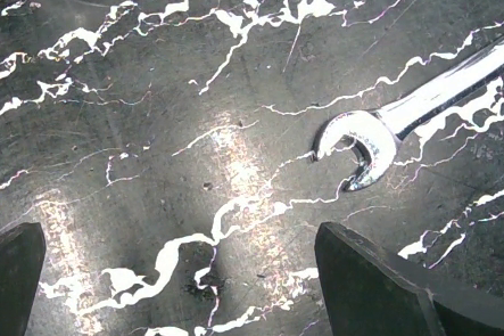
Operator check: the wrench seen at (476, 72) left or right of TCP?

right

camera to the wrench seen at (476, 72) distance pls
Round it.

29 centimetres

